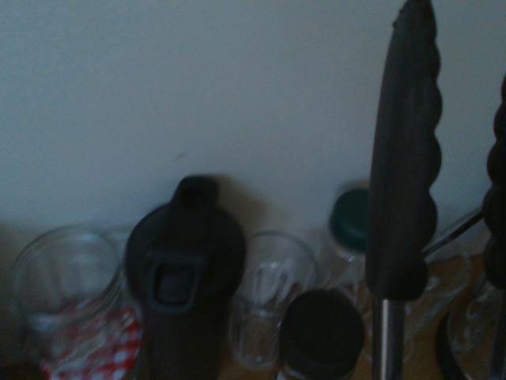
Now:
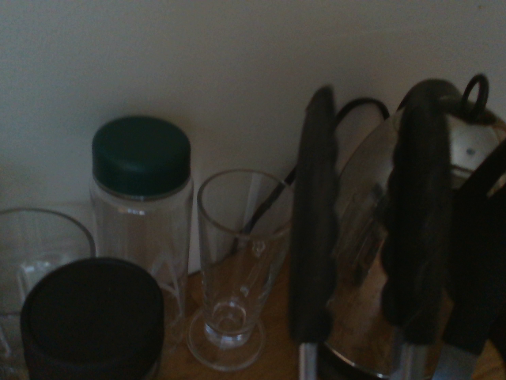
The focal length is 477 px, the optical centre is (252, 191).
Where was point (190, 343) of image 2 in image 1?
hidden
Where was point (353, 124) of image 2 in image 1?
out of view
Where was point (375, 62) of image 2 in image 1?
out of view
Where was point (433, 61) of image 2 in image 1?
out of view
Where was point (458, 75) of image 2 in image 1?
out of view
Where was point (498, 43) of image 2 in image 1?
out of view
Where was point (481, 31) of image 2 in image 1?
out of view
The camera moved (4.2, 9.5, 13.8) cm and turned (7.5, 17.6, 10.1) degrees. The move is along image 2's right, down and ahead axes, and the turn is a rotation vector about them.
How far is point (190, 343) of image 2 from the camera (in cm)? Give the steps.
Match in image 1: hidden, so can't triangulate
Depth by eye ≈ 42.4 cm
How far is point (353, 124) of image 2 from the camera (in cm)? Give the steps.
Match in image 1: out of view, so can't triangulate
Depth by eye ≈ 52.4 cm
